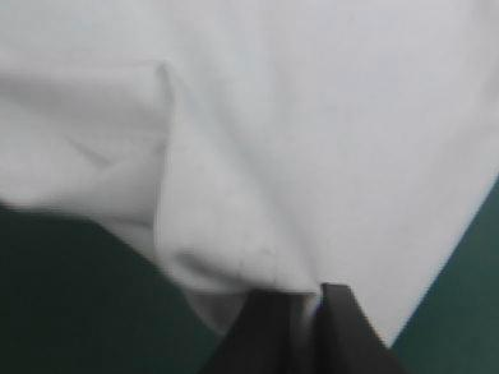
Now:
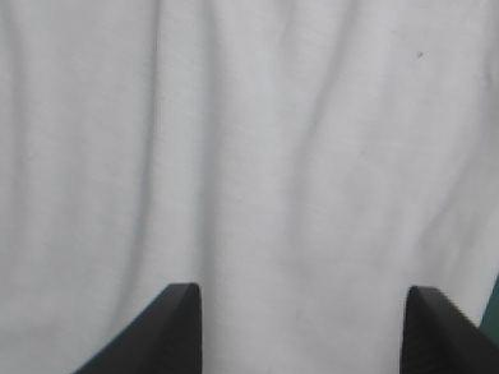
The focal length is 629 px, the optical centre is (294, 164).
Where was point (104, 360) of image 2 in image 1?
on the gripper
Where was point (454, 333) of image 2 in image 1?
on the gripper
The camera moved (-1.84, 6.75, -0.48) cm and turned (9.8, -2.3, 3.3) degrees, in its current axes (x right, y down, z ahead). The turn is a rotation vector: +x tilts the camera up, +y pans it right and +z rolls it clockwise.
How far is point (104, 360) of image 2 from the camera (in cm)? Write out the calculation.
Same point in image 1: it moves with the camera, so can't triangulate
Depth: about 8.9 cm
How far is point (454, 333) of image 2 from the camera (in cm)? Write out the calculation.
Same point in image 1: it moves with the camera, so can't triangulate
Depth: about 9.8 cm
